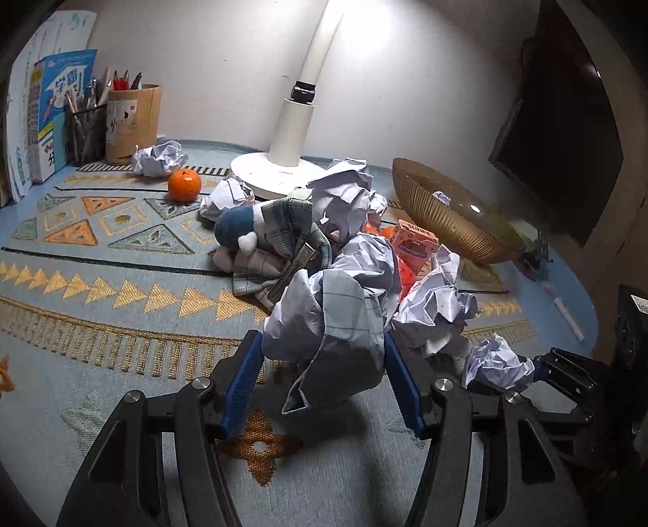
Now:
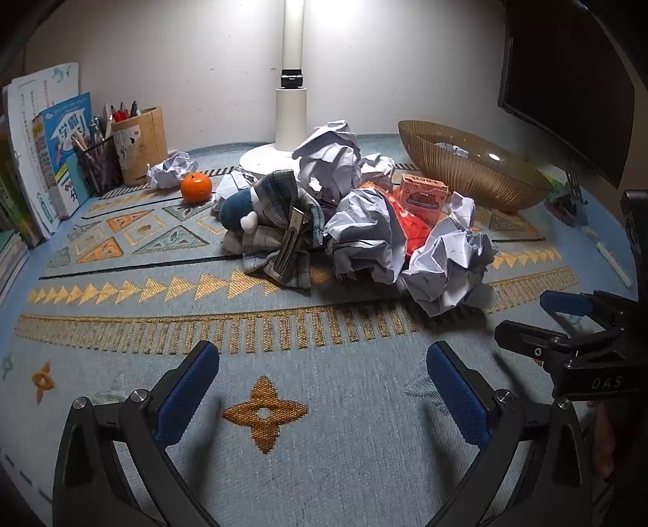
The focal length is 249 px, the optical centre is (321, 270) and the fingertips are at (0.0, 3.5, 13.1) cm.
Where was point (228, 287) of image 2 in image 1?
[216, 308]
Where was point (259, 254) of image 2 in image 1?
[251, 278]
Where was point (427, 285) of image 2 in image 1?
[415, 333]
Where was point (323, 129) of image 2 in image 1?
[344, 165]
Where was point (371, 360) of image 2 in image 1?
[359, 399]
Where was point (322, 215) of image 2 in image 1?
[331, 255]
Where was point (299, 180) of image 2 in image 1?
[313, 213]
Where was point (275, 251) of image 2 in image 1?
[272, 280]
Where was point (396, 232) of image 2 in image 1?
[395, 282]
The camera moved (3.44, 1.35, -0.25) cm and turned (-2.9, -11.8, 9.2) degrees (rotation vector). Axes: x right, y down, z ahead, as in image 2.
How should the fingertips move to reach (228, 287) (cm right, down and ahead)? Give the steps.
Same point in image 1: (216, 308)
Lens distortion: small
With the camera's turn undone = (216, 308) rotated by (2.9, 11.8, -9.2) degrees = (278, 305)
Disparity in x = 278 - 228 = 50 px
Pixels from centre = 278 - 321 = -43 px
Depth = (focal length * move right - pixels from centre * move ahead) / disparity = (249 * 3.44 - (-43) * (-0.25)) / 50 = (856.56 - 10.75) / 50 = 845.81 / 50 = 16.9 cm
Right of the camera: about -6.6 cm
Down from the camera: about 1.2 cm
From the fingertips = (right, down, depth) - fingertips = (-6.6, 1.2, 16.9) - (0.0, 3.5, 13.1) = (-6.6, -2.3, 3.8) cm
Between the fingers? no
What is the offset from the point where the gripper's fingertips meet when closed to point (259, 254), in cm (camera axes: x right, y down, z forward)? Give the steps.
Same point in image 1: (251, 278)
Lens distortion: small
With the camera's turn undone = (251, 278) rotated by (2.9, 11.8, -9.2) degrees = (305, 272)
Disparity in x = 305 - 259 = 46 px
Pixels from centre = 305 - 321 = -16 px
Depth = (focal length * move right - pixels from centre * move ahead) / disparity = (249 * 3.44 - (-16) * (-0.25)) / 46 = (856.56 - 4) / 46 = 852.56 / 46 = 18.5 cm
Right of the camera = (x - centre x) * depth / focal length = (259 - 321) * 18.5 / 249 = -4.6 cm
Down from the camera = (y - centre y) * depth / focal length = (254 - 270) * 18.5 / 249 = -1.2 cm
From the fingertips = (right, down, depth) - fingertips = (-4.6, -1.2, 18.5) - (0.0, 3.5, 13.1) = (-4.6, -4.7, 5.4) cm
Between the fingers? no
